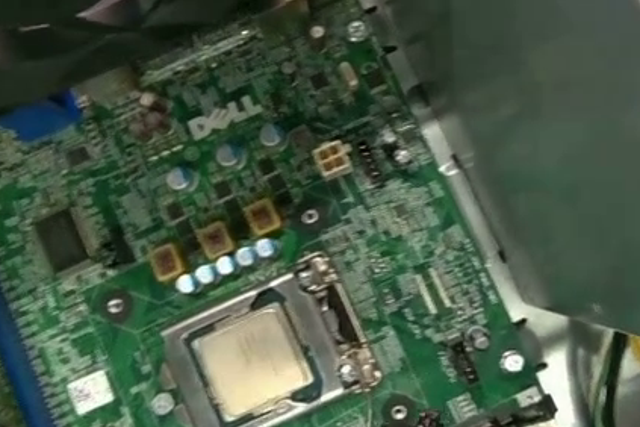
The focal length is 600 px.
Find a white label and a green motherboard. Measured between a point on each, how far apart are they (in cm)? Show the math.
White label: pixel (90, 391), depth ≈ 20.7 cm
Green motherboard: pixel (236, 267), depth ≈ 21.0 cm
Gap in the image plane ≈ 6.7 cm
Depth gap = 21.0 - 20.7 = 0.3 cm
Straight-line distance = sqrt(gap in the image plane^2 + depth gap^2) = sqrt(6.7^2 + 0.3^2) = 6.7 cm
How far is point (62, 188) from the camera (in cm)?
21.4
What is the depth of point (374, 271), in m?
0.21
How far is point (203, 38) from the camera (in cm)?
22.1
